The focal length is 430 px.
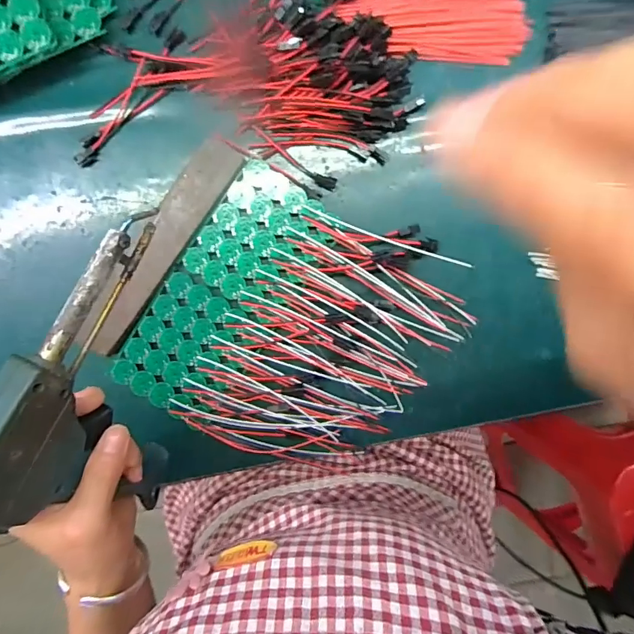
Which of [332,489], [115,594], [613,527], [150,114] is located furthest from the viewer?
[613,527]

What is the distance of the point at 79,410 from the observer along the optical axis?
0.266 meters

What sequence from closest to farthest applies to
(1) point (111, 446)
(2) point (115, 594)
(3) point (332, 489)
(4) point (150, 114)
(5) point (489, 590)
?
(5) point (489, 590)
(1) point (111, 446)
(2) point (115, 594)
(4) point (150, 114)
(3) point (332, 489)

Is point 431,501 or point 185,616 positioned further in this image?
point 431,501

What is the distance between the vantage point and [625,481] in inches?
25.47

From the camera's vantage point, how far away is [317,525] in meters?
0.297

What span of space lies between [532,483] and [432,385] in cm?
109.4

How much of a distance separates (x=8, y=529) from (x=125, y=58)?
1.124ft

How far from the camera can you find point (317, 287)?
14.30 inches

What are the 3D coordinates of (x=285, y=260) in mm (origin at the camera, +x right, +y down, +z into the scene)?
(-26, -47, 359)

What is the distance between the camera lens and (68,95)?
0.355 m

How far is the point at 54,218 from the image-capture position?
36.0 centimetres

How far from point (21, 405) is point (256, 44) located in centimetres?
29.7

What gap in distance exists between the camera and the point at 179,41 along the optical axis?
1.137ft

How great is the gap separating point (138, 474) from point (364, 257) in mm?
234

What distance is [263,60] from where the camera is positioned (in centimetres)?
33.0

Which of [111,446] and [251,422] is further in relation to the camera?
[251,422]

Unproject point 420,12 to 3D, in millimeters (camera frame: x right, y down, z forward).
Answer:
(82, -241, 341)

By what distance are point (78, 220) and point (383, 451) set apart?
1.182ft

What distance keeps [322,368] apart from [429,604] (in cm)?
18.1

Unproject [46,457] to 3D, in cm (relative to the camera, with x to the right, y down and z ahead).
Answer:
(-15.2, 7.9, 24.1)

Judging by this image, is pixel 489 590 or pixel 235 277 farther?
pixel 235 277

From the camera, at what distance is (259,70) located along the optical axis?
0.332 meters
